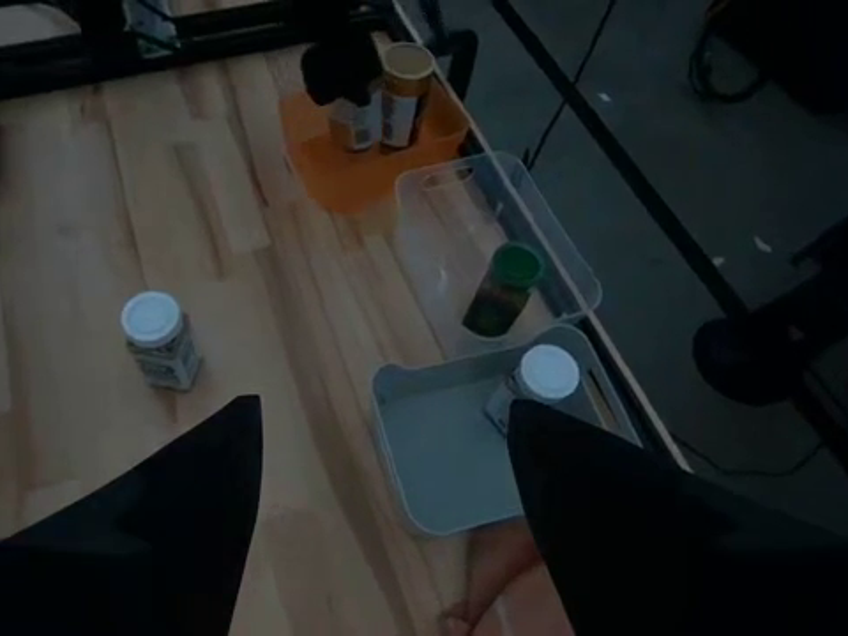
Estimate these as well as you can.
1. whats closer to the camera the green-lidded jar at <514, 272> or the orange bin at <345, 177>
The green-lidded jar.
